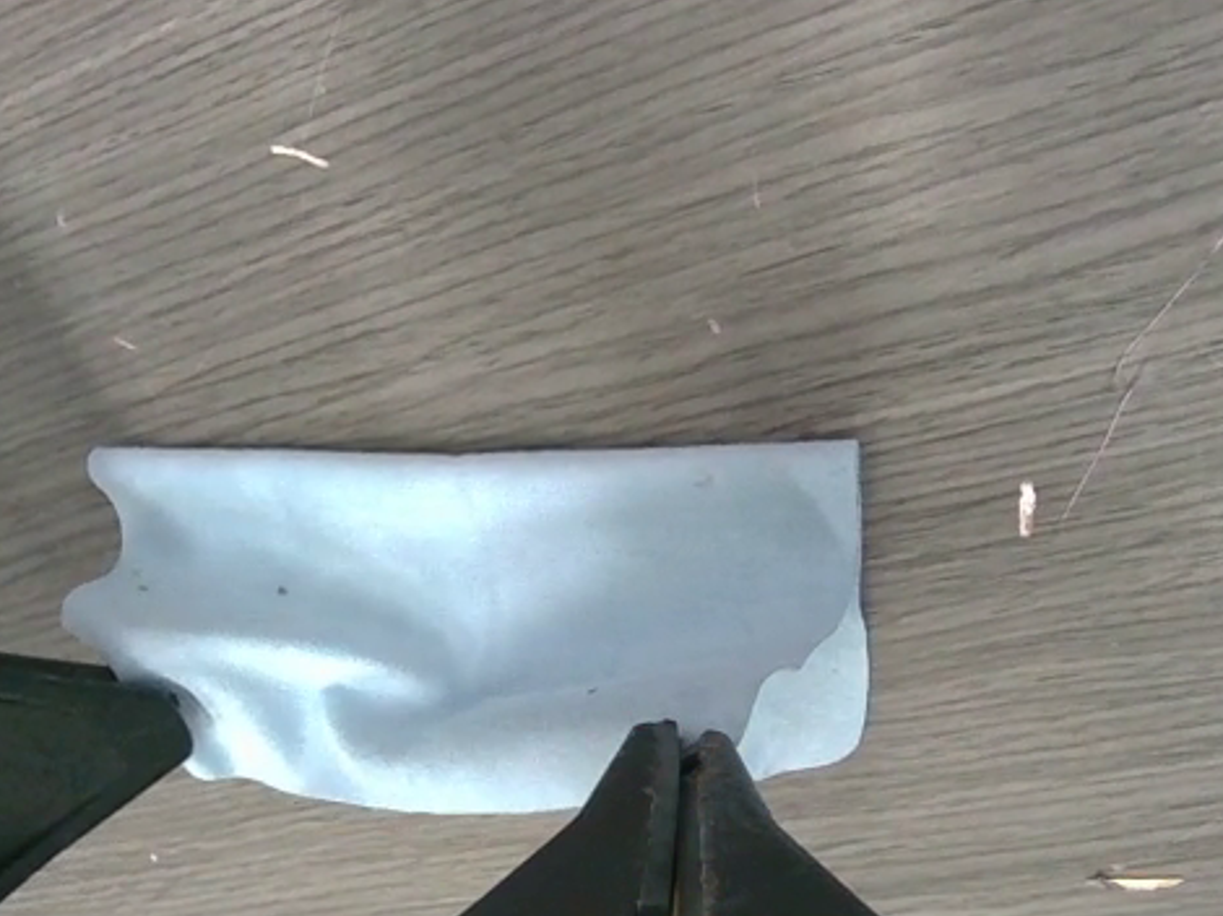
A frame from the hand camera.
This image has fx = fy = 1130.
> Hey, how wide's the cloth at x=415, y=620?
About 6.3 cm.
> How far off is the cloth at x=415, y=620 from whoever took this picture?
I'd estimate 19.6 cm.
> How big is the cloth at x=415, y=620 along its longest side?
around 13.7 cm
